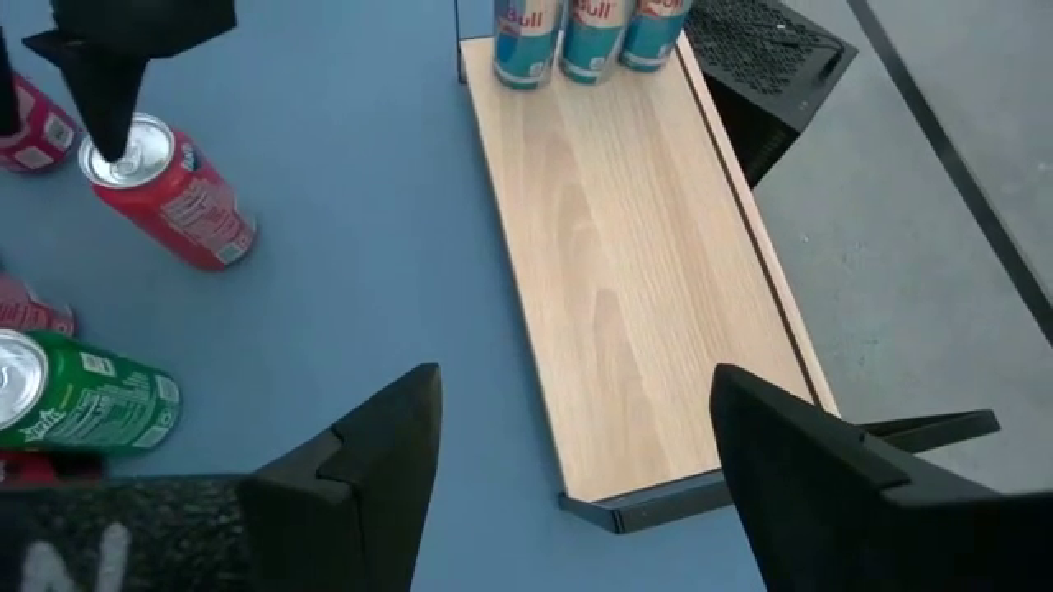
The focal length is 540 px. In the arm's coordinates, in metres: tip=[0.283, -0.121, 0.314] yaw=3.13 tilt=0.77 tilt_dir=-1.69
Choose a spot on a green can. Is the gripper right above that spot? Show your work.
Green can: at (89, 402)
Spot straight below the gripper: (504, 489)
Error right in the picture ~ -0.241 m
Error up in the picture ~ 0.038 m
Picture right, in the arm's axes = (cos(yaw), sin(yaw)) = (cos(3.13), sin(3.13)) = (-1.000, 0.012)
Picture up, in the arm's axes = (-sin(yaw), cos(yaw)) = (-0.012, -1.000)
Move = error right * picture right + error up * picture up = -0.241 * (-1.000, 0.012) + 0.038 * (-0.012, -1.000) = (0.241, -0.041) m
Goal = tip + move = (0.283, -0.121) + (0.241, -0.041) = (0.524, -0.162) m
Distance to move = sqrt(0.241**2 + (-0.041)**2) = 0.244 m
Lined up (within 0.02 m)? 0.244 >= 0.02, so no
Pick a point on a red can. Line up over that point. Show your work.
Red can: at (162, 186)
Spot straight below the gripper: (504, 489)
Error right in the picture ~ -0.223 m
Error up in the picture ~ 0.168 m
Picture right, in the arm's axes = (cos(yaw), sin(yaw)) = (cos(3.13), sin(3.13)) = (-1.000, 0.012)
Picture up, in the arm's axes = (-sin(yaw), cos(yaw)) = (-0.012, -1.000)
Move = error right * picture right + error up * picture up = -0.223 * (-1.000, 0.012) + 0.168 * (-0.012, -1.000) = (0.221, -0.171) m
Goal = tip + move = (0.283, -0.121) + (0.221, -0.171) = (0.504, -0.292) m
Distance to move = sqrt(0.221**2 + (-0.171)**2) = 0.279 m
Lined up already (within 0.02 m)? 0.279 >= 0.02, so no
